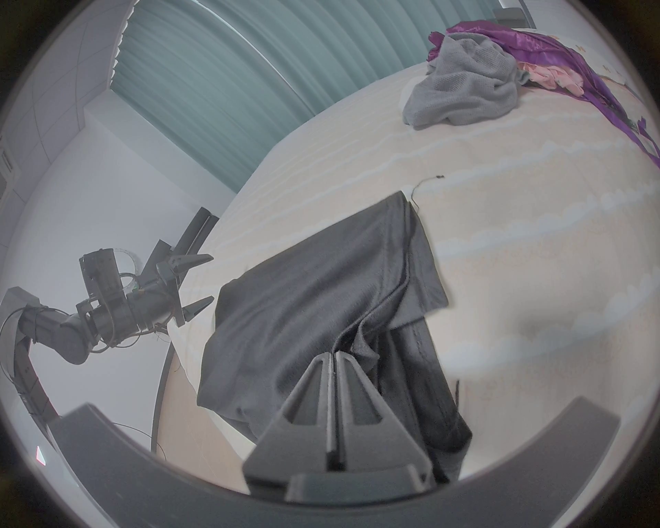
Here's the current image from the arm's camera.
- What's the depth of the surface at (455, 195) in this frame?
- ~13.5 centimetres
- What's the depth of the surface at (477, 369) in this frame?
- ~7.5 centimetres
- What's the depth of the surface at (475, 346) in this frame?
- ~8.2 centimetres
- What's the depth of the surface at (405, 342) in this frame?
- ~10.1 centimetres
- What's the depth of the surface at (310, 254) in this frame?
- ~18.3 centimetres
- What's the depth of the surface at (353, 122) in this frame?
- ~41.1 centimetres
